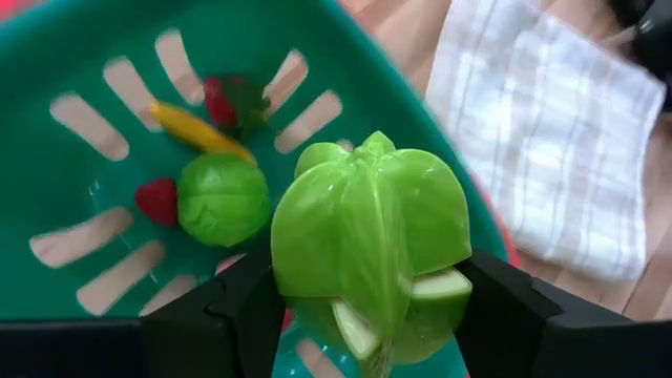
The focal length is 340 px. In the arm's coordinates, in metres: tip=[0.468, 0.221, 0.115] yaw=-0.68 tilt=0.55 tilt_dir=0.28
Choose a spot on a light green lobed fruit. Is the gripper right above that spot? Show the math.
Light green lobed fruit: at (366, 242)
Where the gripper would land: (369, 251)
Gap right in the image ≈ -0.016 m
Gap up in the image ≈ 0.005 m
Image right, in the arm's axes = (cos(yaw), sin(yaw)) = (cos(-0.68), sin(-0.68)) = (0.778, -0.629)
Image up, in the arm's axes = (-sin(yaw), cos(yaw)) = (0.629, 0.778)
Move = gap right · image right + gap up · image up = -0.016 · (0.778, -0.629) + 0.005 · (0.629, 0.778) = (-0.009, 0.014) m
Target = tip + move = (0.468, 0.221) + (-0.009, 0.014) = (0.459, 0.235) m
Distance to move = √((-0.009)² + 0.014²) = 0.017 m
Lined up (within 0.02 m)? 0.017 < 0.02, so yes
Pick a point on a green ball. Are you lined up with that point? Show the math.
Green ball: at (224, 200)
Where the gripper would land: (369, 251)
Gap right in the image ≈ -0.045 m
Gap up in the image ≈ 0.022 m
Image right, in the arm's axes = (cos(yaw), sin(yaw)) = (cos(-0.68), sin(-0.68)) = (0.778, -0.629)
Image up, in the arm's axes = (-sin(yaw), cos(yaw)) = (0.629, 0.778)
Move = gap right · image right + gap up · image up = -0.045 · (0.778, -0.629) + 0.022 · (0.629, 0.778) = (-0.021, 0.045) m
Target = tip + move = (0.468, 0.221) + (-0.021, 0.045) = (0.447, 0.266) m
Distance to move = √((-0.021)² + 0.045²) = 0.050 m
Lined up (within 0.02 m)? 0.050 ≥ 0.02, so no
